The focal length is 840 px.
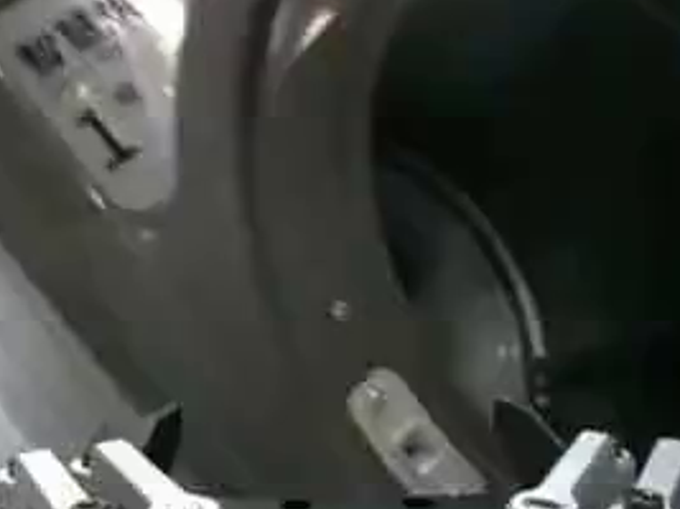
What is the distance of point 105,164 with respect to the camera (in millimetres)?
414

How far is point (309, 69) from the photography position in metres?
0.466

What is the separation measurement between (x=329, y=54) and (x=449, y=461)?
0.754ft

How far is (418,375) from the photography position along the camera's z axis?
437 millimetres

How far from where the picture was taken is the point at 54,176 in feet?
1.349

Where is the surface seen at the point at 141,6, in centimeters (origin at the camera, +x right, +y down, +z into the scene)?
(-10.6, -13.1, 43.7)

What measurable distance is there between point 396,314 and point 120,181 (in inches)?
6.18

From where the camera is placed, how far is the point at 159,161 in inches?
16.63

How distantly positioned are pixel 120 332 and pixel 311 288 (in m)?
0.098

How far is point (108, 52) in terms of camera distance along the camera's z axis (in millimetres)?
426

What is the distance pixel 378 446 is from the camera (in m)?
0.424

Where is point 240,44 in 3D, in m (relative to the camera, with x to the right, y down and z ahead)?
(-0.054, -0.114, 0.451)

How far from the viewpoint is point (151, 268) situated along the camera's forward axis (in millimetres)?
414

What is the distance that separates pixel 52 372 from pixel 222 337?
0.567ft

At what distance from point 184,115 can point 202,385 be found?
13.8 centimetres

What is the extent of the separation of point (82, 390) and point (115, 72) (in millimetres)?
186

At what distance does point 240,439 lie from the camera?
417mm

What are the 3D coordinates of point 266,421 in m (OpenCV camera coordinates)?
(-0.037, 0.082, 0.419)
